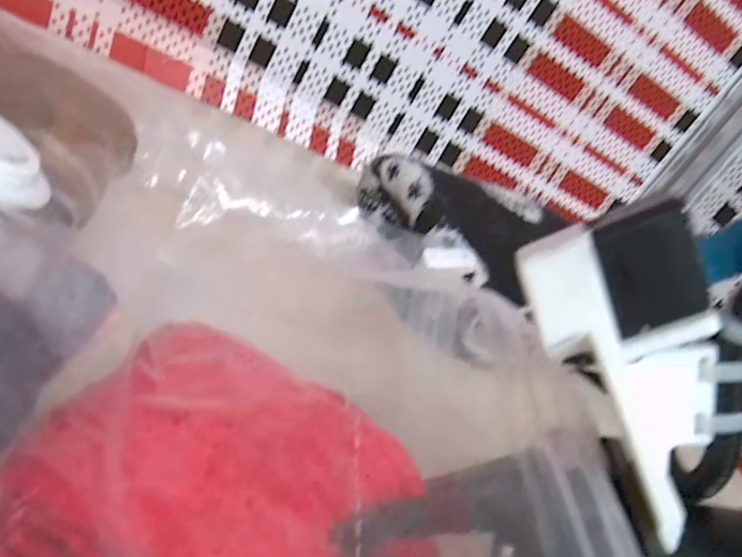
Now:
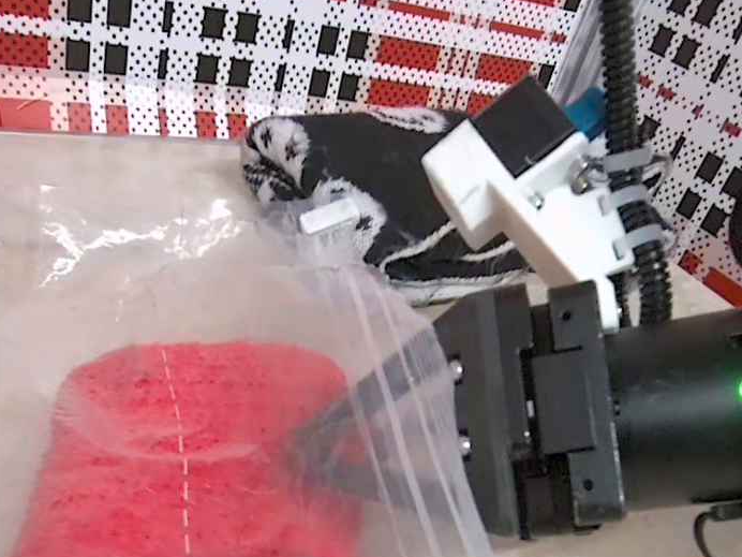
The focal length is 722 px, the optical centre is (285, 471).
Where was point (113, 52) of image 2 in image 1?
[262, 45]
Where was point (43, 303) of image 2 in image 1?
[177, 243]
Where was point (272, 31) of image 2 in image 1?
[404, 81]
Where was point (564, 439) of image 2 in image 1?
moved
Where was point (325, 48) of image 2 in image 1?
[442, 113]
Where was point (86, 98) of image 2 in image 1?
[224, 76]
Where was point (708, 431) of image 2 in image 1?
moved
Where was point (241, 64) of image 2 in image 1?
[367, 100]
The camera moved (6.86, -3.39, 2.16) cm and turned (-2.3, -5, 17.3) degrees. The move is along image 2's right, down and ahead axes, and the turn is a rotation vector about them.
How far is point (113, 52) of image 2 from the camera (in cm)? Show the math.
Same point in image 1: (262, 45)
Lens distortion: small, but non-square pixels can throw off triangulation
Estimated depth ≈ 58.1 cm
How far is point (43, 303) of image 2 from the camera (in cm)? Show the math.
Same point in image 1: (177, 243)
Lens distortion: small, but non-square pixels can throw off triangulation
Estimated depth ≈ 38.1 cm
